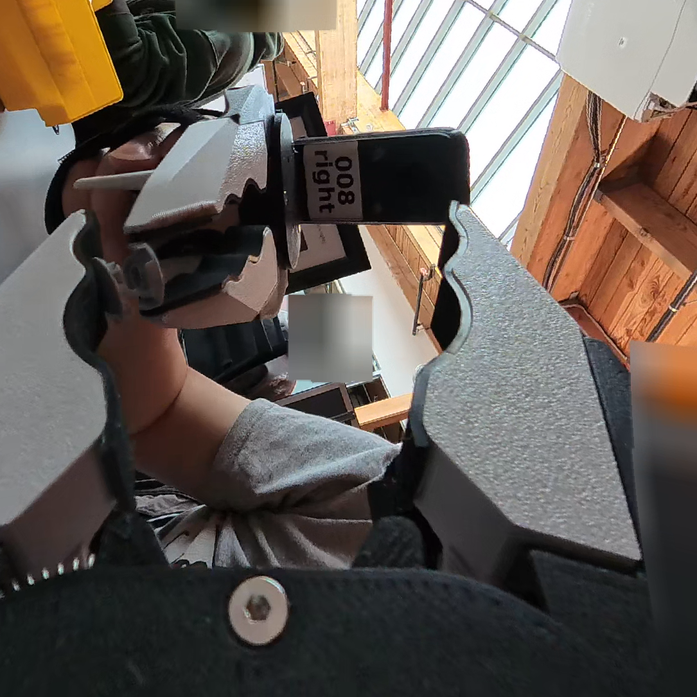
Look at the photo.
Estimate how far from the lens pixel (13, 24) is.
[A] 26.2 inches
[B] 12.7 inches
B
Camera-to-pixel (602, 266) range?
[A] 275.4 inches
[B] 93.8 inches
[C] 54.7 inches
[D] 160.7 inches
D
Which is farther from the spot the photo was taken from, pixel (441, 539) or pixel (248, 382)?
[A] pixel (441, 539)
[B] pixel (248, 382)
B
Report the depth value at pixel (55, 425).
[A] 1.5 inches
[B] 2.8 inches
B
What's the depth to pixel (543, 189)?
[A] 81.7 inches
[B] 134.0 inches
B
